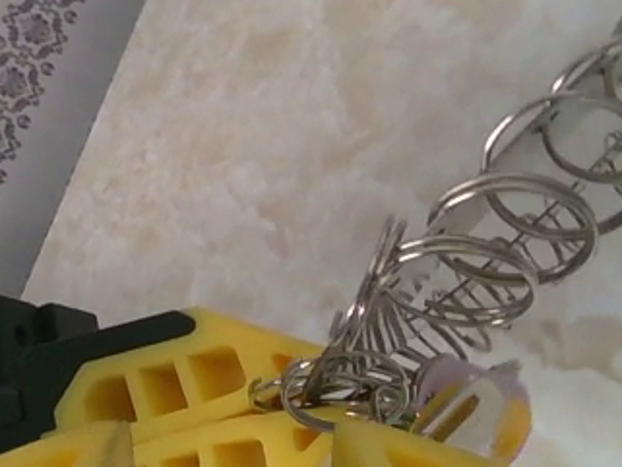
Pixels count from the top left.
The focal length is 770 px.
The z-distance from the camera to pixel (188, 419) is 16 cm.
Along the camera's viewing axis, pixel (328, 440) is 16 cm out.
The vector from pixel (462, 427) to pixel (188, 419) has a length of 6 cm.
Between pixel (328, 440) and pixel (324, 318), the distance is 29 cm.
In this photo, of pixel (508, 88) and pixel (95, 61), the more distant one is pixel (95, 61).
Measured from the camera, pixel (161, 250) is 58 cm away.
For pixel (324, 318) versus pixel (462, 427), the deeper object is pixel (324, 318).
